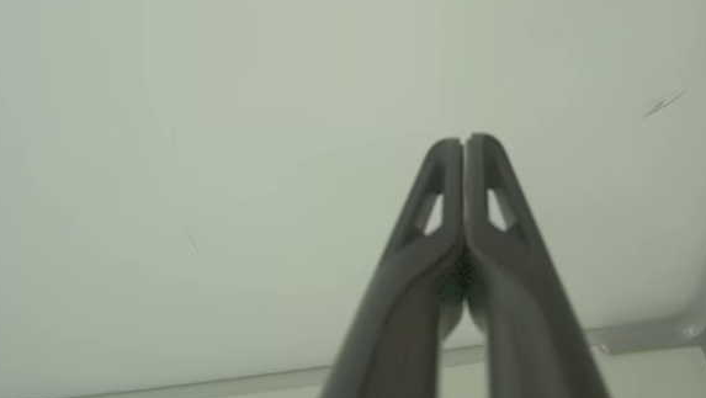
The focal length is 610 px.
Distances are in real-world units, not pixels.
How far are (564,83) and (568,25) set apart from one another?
84mm

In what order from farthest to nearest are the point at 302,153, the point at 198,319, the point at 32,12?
1. the point at 198,319
2. the point at 302,153
3. the point at 32,12

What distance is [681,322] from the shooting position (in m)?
0.965

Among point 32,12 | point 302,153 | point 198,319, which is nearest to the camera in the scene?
point 32,12

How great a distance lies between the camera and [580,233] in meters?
0.915

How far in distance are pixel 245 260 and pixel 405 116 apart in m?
0.324

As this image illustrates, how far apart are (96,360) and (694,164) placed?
3.145ft

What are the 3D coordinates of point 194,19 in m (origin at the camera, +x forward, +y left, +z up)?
(0.679, 0.171, 0.196)

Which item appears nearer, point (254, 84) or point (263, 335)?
point (254, 84)

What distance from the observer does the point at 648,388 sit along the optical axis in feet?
2.937

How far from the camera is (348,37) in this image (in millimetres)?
701

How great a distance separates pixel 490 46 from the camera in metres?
0.713

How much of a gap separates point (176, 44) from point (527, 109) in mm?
432

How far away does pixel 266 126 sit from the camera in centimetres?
77.8

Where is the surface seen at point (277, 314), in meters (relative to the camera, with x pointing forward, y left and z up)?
(1.008, 0.113, -0.179)

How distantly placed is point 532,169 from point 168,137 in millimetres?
471

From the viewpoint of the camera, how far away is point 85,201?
828mm

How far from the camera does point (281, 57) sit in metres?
0.717

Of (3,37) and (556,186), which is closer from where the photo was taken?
(3,37)

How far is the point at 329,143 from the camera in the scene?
31.55 inches

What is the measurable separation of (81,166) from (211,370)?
0.444 metres

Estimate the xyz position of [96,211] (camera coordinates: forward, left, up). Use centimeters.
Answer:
(84.1, 32.4, -1.4)

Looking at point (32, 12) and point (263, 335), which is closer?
point (32, 12)
